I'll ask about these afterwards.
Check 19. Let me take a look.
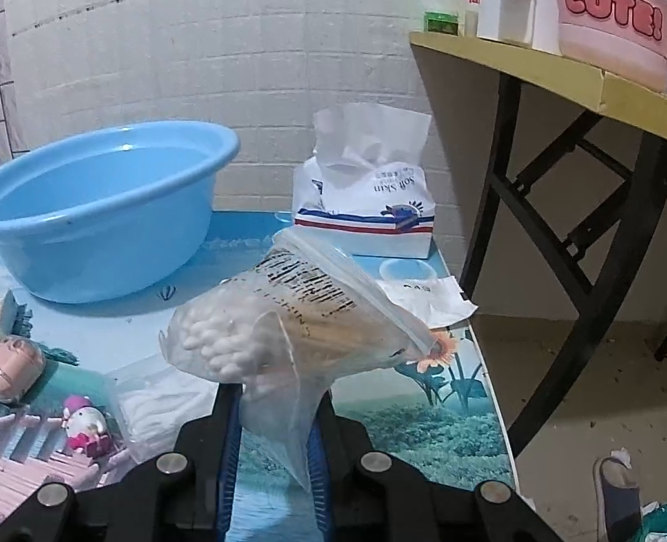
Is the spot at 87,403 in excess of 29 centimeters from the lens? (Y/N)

N

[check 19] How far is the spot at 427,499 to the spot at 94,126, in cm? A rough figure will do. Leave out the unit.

92

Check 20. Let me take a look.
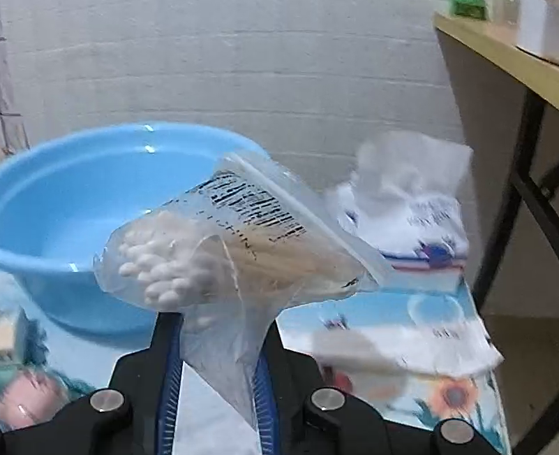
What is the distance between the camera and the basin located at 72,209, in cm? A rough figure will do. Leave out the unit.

40

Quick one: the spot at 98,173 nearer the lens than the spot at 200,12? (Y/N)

Y

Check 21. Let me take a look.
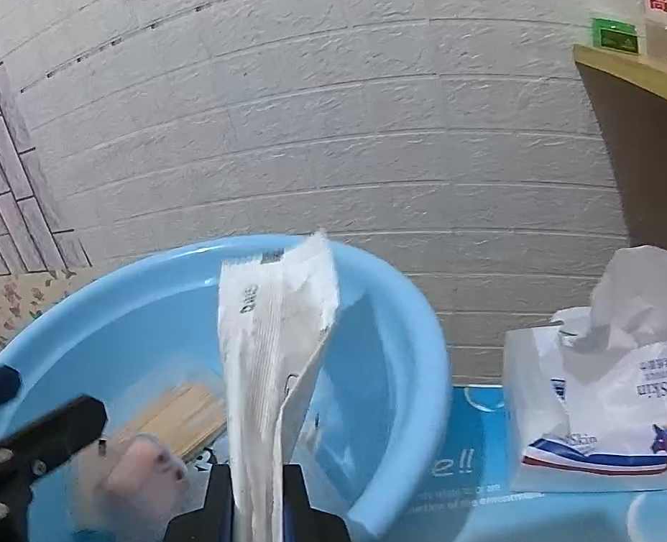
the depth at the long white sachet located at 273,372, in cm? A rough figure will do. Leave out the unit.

13

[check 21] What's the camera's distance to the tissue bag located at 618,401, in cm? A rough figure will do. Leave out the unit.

19

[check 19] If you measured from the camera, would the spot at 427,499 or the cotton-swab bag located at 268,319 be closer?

spot at 427,499

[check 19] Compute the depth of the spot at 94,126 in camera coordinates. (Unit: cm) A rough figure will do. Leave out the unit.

72

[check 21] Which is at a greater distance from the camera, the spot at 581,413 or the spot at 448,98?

spot at 448,98

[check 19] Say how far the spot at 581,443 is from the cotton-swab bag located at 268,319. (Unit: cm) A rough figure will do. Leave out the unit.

101

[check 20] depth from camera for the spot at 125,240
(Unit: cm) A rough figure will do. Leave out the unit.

11

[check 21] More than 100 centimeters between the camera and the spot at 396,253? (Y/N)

N

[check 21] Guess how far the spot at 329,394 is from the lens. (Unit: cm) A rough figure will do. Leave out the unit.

25

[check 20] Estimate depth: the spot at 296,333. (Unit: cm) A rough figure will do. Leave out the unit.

29

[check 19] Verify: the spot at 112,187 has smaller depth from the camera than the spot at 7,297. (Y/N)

N

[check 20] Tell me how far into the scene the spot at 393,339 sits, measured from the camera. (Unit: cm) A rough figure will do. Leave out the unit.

29

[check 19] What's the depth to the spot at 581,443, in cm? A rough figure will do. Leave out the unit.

77

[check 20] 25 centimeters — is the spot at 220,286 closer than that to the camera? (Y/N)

Y

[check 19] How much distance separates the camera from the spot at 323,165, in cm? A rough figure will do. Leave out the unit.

33

